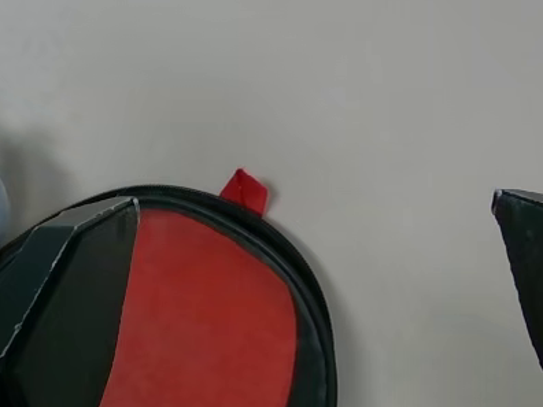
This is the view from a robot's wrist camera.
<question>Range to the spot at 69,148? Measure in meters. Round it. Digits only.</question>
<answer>0.30</answer>
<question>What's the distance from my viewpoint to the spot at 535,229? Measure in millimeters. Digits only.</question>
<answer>92</answer>
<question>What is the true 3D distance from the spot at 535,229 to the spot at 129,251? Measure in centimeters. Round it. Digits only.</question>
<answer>7</answer>
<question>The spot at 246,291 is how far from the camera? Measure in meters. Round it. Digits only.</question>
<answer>0.25</answer>
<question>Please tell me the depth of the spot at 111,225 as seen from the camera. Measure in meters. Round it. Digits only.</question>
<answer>0.09</answer>
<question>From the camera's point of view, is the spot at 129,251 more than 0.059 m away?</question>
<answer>yes</answer>
